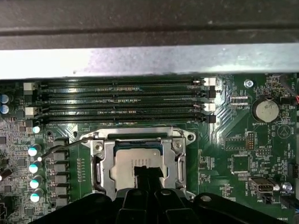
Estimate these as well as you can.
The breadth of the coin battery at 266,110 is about 23 mm.
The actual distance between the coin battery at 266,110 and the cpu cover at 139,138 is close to 112 mm.
